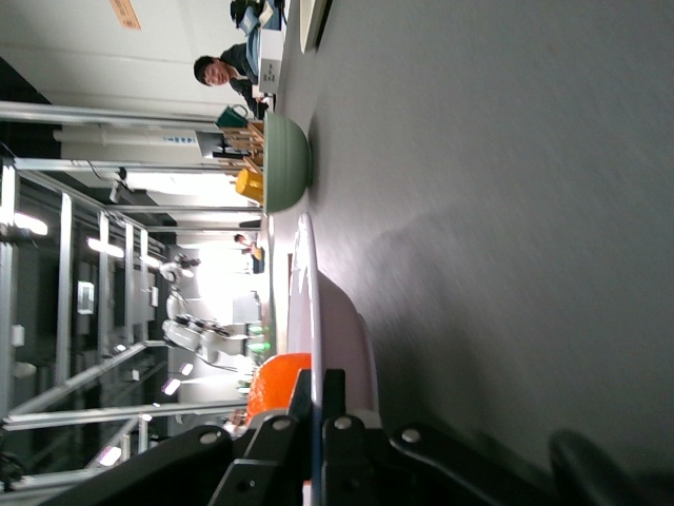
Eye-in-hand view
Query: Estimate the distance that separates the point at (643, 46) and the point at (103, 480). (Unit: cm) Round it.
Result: I get 15 centimetres.
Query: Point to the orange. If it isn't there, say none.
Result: (276, 383)
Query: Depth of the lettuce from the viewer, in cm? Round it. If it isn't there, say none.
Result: none
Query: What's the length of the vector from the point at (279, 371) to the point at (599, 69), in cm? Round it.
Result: Looks like 16 centimetres.
